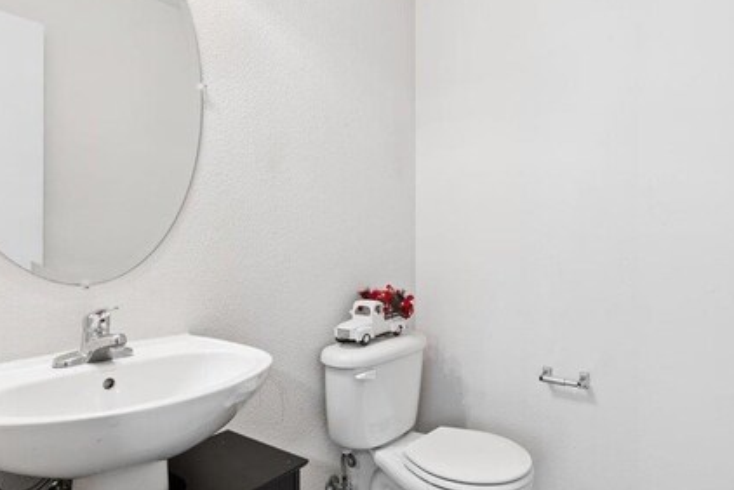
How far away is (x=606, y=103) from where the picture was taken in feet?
5.66

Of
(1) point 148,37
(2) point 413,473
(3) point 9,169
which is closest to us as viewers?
(3) point 9,169

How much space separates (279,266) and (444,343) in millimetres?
884

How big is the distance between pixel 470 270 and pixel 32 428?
161 cm

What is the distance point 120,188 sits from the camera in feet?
4.22

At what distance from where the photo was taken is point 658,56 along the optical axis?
1.61 m

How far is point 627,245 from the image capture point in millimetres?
1688

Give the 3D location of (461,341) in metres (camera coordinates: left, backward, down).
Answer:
(-0.41, -2.11, 0.41)

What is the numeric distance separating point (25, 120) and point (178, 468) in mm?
843

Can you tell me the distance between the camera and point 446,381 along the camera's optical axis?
2161mm

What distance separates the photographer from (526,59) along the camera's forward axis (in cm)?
191

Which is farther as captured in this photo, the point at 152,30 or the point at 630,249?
the point at 630,249

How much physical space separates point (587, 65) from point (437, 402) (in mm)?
1508

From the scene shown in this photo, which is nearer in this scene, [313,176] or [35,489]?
[35,489]

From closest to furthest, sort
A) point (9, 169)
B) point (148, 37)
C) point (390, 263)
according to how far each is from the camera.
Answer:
point (9, 169)
point (148, 37)
point (390, 263)

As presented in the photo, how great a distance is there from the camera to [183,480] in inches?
44.7

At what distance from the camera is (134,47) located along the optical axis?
1.31m

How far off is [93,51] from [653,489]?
6.99 feet

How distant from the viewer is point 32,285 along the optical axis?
1139 mm

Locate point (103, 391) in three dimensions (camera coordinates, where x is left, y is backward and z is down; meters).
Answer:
(0.54, -1.10, 0.31)

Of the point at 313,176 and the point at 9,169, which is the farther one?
the point at 313,176

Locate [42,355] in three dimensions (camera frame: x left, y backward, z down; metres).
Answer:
(0.69, -1.15, 0.24)

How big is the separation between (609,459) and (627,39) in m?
1.50
